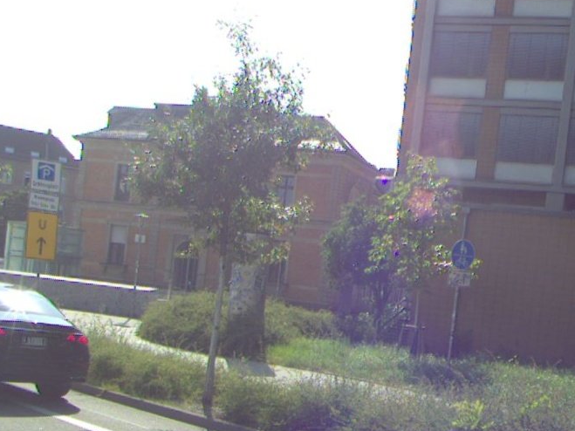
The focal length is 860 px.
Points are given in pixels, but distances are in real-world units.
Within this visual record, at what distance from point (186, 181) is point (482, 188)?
2814 cm

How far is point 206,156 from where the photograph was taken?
480 inches

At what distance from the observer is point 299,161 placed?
12720 millimetres

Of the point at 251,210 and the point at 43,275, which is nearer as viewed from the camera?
the point at 251,210

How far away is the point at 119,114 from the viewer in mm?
65938

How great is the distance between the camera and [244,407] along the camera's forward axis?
36.3ft

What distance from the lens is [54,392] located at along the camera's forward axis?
40.4 feet

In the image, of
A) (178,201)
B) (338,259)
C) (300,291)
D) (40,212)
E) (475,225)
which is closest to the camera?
(178,201)

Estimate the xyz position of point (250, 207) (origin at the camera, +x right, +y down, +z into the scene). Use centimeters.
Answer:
(-50, -10, 1292)

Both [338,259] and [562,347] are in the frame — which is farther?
[338,259]

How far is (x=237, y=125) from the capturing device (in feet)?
41.1

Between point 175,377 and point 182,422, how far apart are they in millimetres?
2022

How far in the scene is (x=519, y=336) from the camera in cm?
2559

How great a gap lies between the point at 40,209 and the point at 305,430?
895 cm

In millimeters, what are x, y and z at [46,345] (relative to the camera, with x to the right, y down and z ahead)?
(-2975, 1578, 11155)

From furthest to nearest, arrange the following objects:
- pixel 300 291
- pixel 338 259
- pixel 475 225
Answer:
pixel 300 291 > pixel 338 259 > pixel 475 225

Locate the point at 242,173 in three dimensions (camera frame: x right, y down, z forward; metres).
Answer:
(-0.56, -0.51, 11.61)

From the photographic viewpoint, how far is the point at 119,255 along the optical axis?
6217 centimetres

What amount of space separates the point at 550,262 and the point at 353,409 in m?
17.5

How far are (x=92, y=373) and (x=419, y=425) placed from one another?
182 inches

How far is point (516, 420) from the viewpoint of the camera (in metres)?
8.64

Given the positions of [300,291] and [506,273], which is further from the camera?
[300,291]

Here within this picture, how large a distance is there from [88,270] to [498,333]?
41966 millimetres
